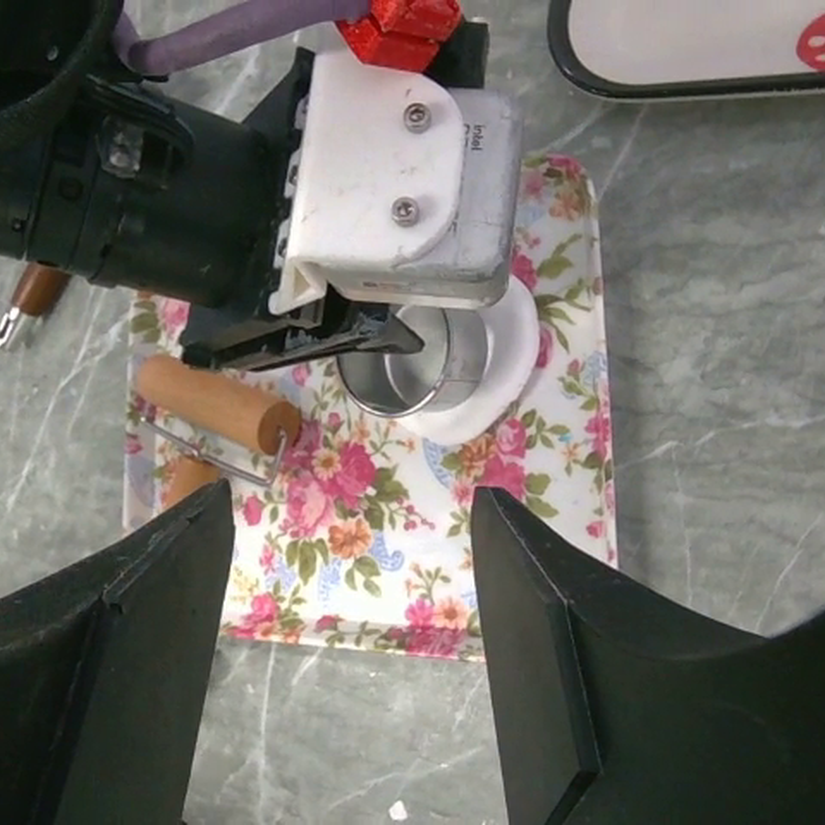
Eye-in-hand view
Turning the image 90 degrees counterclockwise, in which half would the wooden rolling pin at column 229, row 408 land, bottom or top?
Bottom

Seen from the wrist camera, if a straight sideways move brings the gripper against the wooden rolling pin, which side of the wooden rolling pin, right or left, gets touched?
Right

